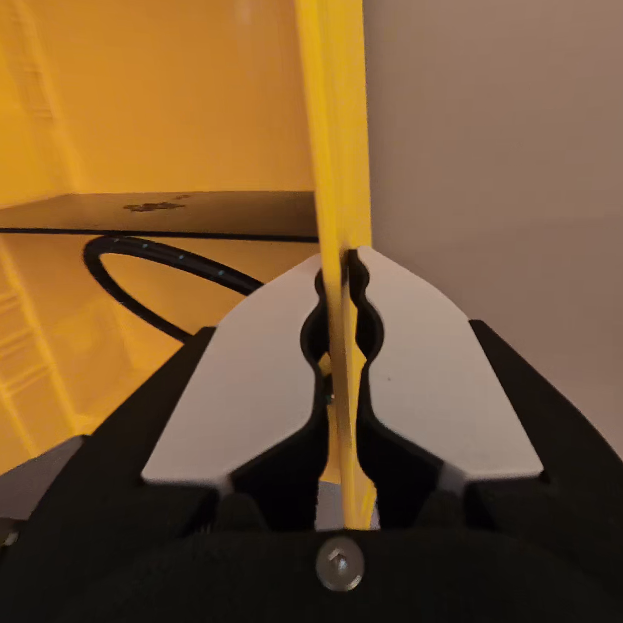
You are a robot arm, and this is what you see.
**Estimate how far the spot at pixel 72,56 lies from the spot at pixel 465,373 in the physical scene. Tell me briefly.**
approx 9.7 in

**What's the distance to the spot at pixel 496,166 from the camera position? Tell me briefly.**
7.2 in from the camera.

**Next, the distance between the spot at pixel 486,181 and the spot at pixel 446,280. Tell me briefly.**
2.2 in or so.

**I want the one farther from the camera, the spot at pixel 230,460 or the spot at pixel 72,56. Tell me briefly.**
It would be the spot at pixel 72,56.

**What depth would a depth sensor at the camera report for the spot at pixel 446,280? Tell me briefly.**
The camera is 8.6 in from the spot at pixel 446,280.

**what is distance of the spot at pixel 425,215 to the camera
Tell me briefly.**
Depth: 8.0 in.

